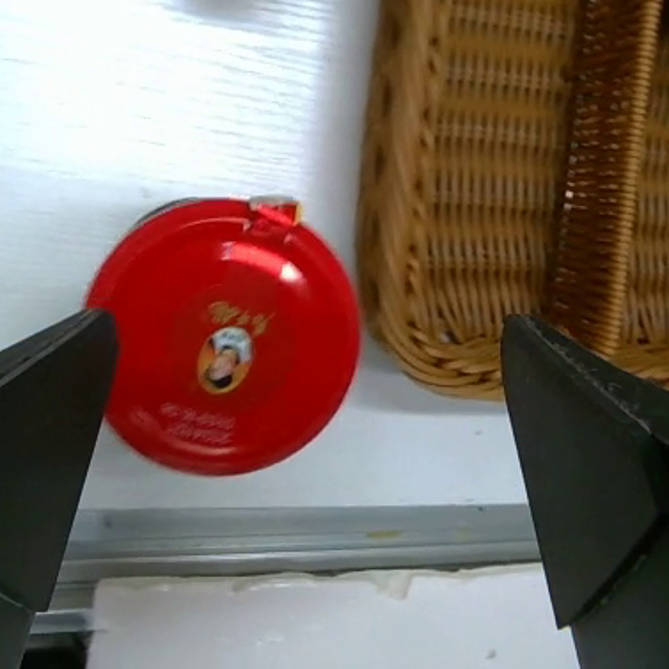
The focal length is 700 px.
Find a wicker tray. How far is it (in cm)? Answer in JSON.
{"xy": [584, 164], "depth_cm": 31.3}
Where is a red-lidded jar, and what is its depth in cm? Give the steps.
Location: (229, 300)
Edges: (204, 199), (250, 469)
Span in the image = sqrt((250 - 204)^2 + (469 - 199)^2) = 274 px
Real span: about 6.8 cm
Distance from the camera = focal length * real span / span in the image = 700 * 6.8 / 274 = 17.4 cm
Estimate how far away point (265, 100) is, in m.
0.295
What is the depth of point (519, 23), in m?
0.321
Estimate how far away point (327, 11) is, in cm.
30.1
